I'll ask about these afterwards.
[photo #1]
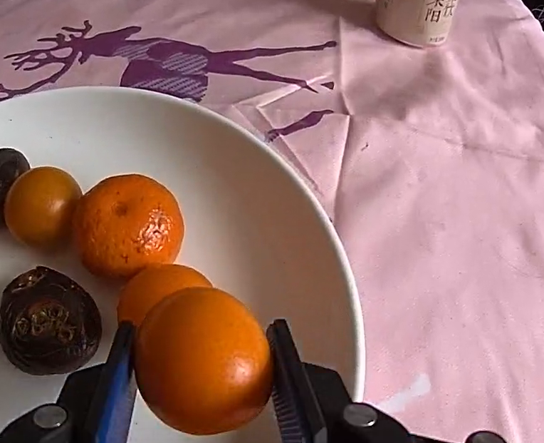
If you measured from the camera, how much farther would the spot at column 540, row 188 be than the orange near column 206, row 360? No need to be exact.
132 millimeters.
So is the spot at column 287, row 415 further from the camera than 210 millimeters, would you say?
No.
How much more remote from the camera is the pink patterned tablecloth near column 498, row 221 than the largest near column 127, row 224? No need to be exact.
57 millimeters.
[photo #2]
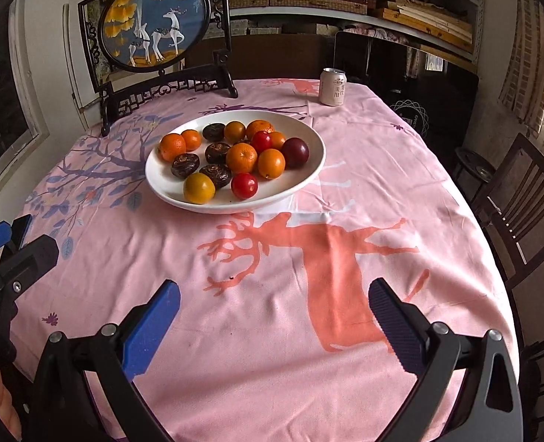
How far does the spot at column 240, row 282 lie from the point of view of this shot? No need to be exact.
205 millimeters.
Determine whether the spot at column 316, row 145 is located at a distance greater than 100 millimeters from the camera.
Yes.
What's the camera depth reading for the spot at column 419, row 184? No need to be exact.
287 millimeters.
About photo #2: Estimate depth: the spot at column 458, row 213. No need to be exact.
242 millimeters.
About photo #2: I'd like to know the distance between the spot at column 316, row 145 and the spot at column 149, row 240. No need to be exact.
256 millimeters.
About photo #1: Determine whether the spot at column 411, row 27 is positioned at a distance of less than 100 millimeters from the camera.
No.
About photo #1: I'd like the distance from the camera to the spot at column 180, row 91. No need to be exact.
254 millimeters.
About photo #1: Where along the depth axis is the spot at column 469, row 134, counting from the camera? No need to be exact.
245 millimeters.
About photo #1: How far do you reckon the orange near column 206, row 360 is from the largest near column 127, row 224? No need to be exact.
78 millimeters.
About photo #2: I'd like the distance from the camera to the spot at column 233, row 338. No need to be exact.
171 millimeters.
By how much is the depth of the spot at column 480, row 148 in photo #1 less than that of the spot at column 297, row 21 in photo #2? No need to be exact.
680 millimeters.
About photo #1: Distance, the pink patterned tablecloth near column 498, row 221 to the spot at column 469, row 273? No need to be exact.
40 millimeters.
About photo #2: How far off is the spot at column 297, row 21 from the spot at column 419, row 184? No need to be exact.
1260 millimeters.
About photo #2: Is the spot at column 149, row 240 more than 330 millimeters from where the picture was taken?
No.
